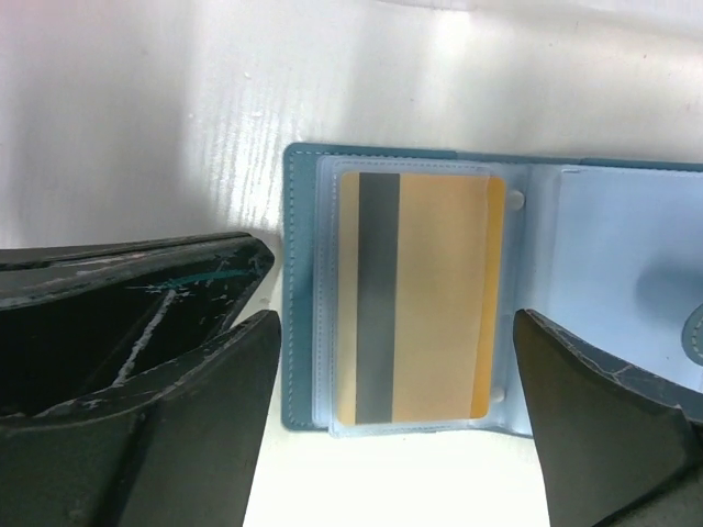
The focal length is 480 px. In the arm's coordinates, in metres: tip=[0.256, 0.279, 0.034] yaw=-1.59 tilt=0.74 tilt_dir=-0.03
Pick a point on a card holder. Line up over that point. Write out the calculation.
Card holder: at (439, 238)
Where the gripper would land: (395, 310)
Error right in the image ≈ 0.015 m
Error up in the image ≈ 0.024 m
Image right, in the arm's axes = (cos(yaw), sin(yaw)) = (cos(-1.59), sin(-1.59)) = (-0.019, -1.000)
Image up, in the arm's axes = (-sin(yaw), cos(yaw)) = (1.000, -0.019)
Move = error right × image right + error up × image up = 0.015 × (-0.019, -1.000) + 0.024 × (1.000, -0.019) = (0.024, -0.015) m
Target = tip + move = (0.256, 0.279) + (0.024, -0.015) = (0.280, 0.264) m
Distance to move = √(0.024² + (-0.015)²) = 0.028 m
Lined up before moving (within 0.02 m)? 0.028 ≥ 0.02, so no
